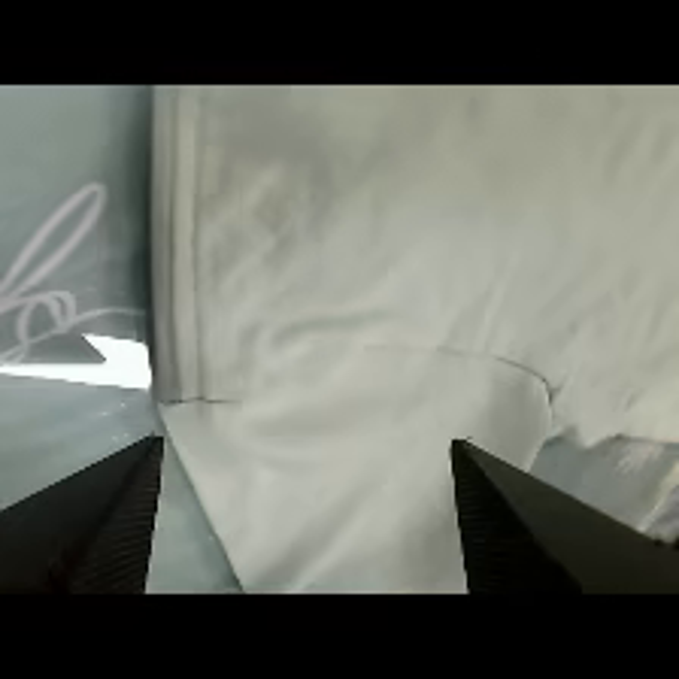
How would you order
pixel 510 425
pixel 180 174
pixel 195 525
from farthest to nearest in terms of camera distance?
pixel 510 425 > pixel 195 525 > pixel 180 174

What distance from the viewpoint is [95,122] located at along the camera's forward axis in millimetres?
147

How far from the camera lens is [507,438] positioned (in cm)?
35.1

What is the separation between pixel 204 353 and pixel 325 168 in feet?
0.197

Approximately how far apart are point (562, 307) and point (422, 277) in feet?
0.320

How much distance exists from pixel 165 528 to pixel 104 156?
0.436 feet

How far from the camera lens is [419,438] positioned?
0.984 feet

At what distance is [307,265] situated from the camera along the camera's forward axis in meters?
0.202

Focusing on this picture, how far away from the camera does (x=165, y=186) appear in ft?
0.535

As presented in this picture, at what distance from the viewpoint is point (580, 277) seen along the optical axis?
0.982 ft

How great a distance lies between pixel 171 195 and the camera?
0.542 ft

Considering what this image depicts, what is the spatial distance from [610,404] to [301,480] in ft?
0.721

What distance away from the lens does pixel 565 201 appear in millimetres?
259

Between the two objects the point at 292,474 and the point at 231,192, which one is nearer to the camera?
the point at 231,192

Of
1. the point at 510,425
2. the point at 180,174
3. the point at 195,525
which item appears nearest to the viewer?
the point at 180,174

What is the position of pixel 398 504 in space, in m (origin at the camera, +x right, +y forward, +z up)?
(0.037, 0.326, -0.069)

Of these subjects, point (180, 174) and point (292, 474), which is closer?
point (180, 174)

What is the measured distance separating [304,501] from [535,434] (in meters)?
0.146

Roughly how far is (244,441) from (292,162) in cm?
9.5

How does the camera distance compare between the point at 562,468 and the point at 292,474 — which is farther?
the point at 562,468

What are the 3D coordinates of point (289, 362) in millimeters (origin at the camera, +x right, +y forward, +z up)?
(-8, 223, -3)

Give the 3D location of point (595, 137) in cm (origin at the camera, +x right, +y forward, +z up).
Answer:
(9.5, 24.7, 7.3)

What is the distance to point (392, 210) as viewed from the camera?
209 mm
